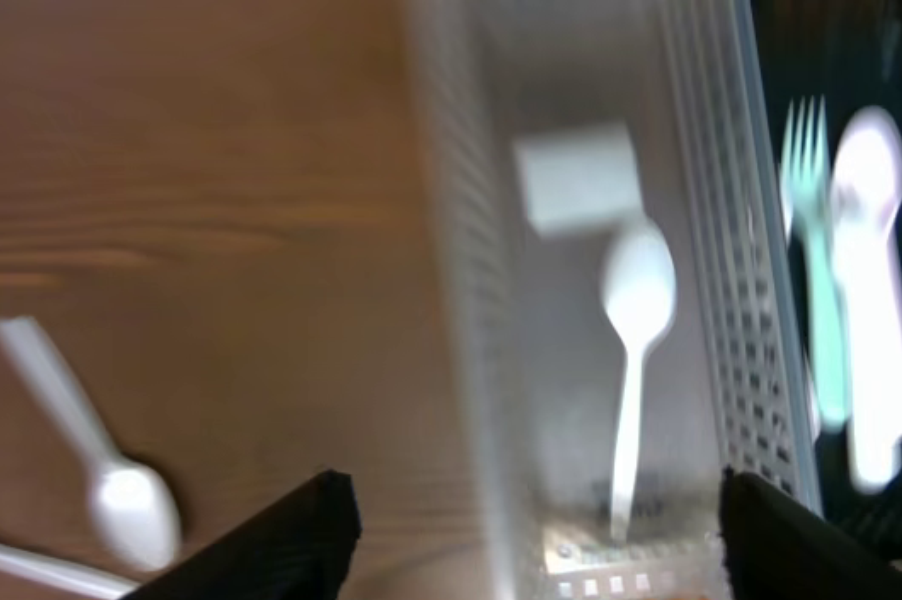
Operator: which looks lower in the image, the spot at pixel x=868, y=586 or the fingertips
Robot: the spot at pixel x=868, y=586
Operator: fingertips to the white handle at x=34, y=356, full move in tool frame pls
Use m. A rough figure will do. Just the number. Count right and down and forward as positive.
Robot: (-0.29, +0.09, +0.20)
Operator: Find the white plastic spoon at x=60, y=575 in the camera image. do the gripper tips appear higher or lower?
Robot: higher
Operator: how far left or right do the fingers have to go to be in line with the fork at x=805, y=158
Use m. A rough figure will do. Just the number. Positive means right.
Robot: +0.15
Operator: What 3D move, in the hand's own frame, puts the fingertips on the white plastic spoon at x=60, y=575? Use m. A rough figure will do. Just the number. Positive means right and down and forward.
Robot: (-0.28, +0.21, +0.15)
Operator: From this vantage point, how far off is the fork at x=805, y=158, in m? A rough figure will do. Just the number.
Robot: 0.29
